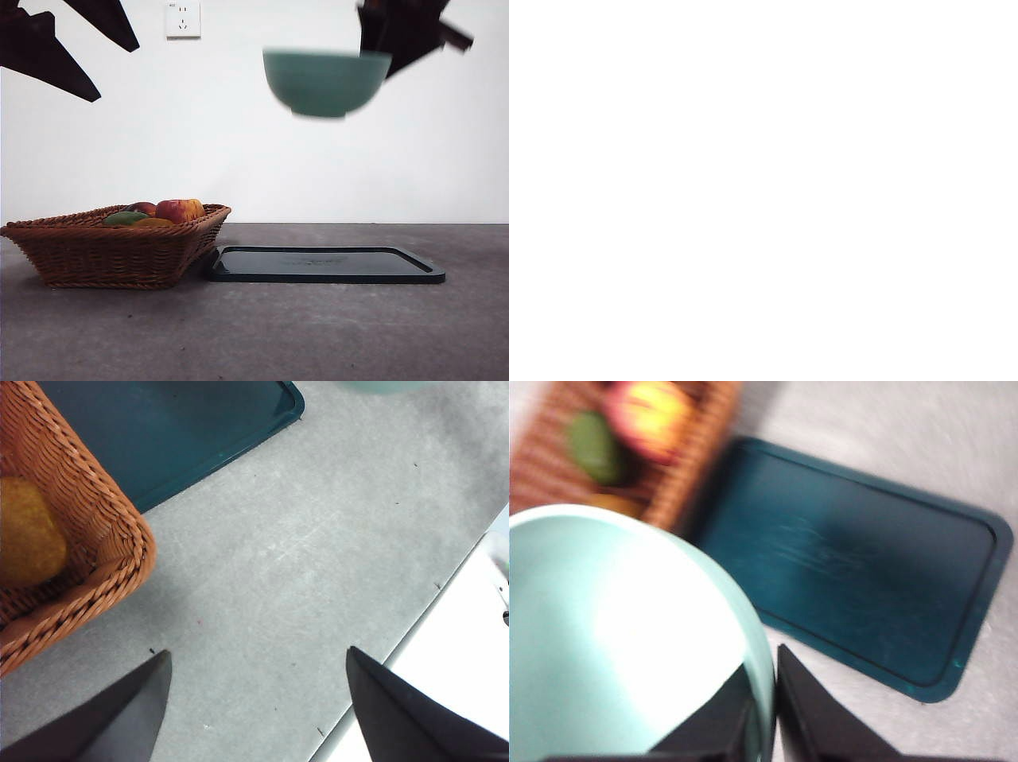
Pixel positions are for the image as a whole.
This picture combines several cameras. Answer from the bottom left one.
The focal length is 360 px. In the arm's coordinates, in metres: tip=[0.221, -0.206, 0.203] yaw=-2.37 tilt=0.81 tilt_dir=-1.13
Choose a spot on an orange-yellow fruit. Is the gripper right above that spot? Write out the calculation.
Orange-yellow fruit: at (24, 540)
Where the gripper would land: (188, 696)
Error right in the picture ~ -0.115 m
Error up in the picture ~ 0.084 m
Picture right, in the arm's axes = (cos(yaw), sin(yaw)) = (cos(-2.37), sin(-2.37)) = (-0.717, -0.697)
Picture up, in the arm's axes = (-sin(yaw), cos(yaw)) = (0.697, -0.717)
Move = error right * picture right + error up * picture up = -0.115 * (-0.717, -0.697) + 0.084 * (0.697, -0.717) = (0.141, 0.020) m
New position = tip + move = (0.221, -0.206) + (0.141, 0.020) = (0.362, -0.186) m
Length of the move = sqrt(0.141**2 + 0.020**2) = 0.142 m
Lined up (within 0.02 m)? 0.142 >= 0.02, so no
